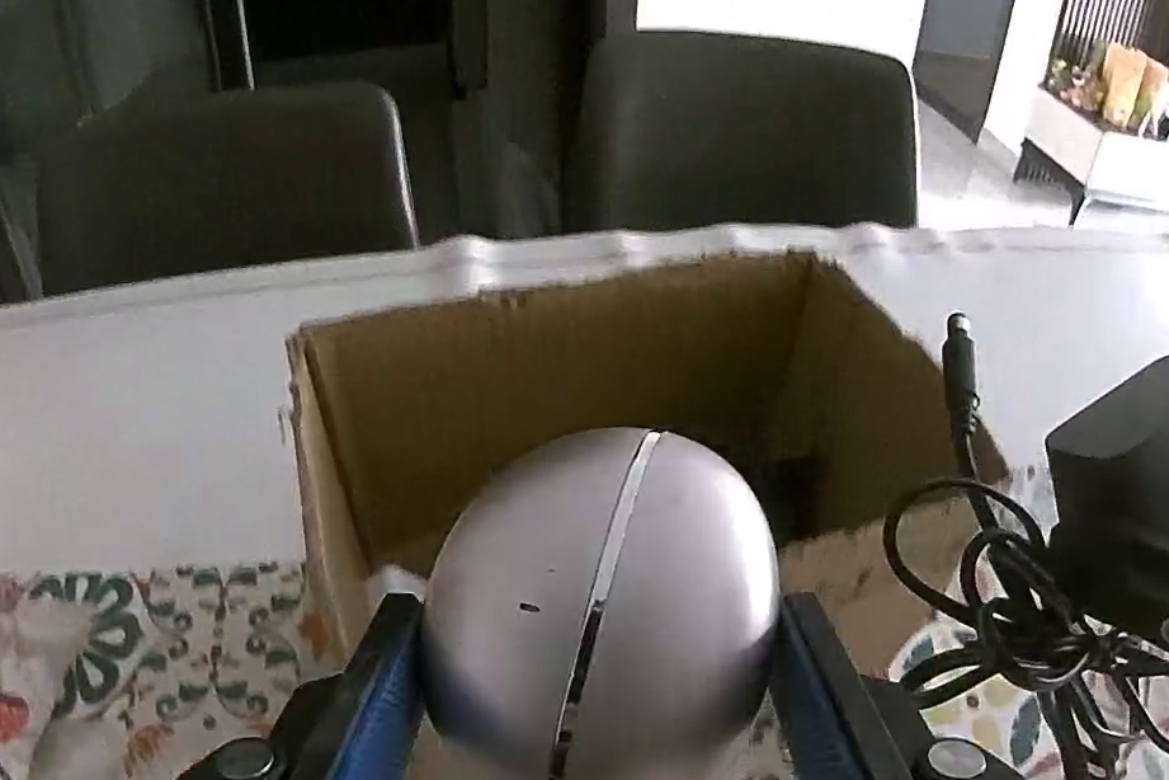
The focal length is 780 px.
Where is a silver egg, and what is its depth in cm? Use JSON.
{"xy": [603, 596], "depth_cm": 10.0}
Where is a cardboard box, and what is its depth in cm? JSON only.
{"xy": [766, 361], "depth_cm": 37.7}
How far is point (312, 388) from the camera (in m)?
0.294
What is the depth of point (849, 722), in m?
0.084
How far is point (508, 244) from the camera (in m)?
0.613
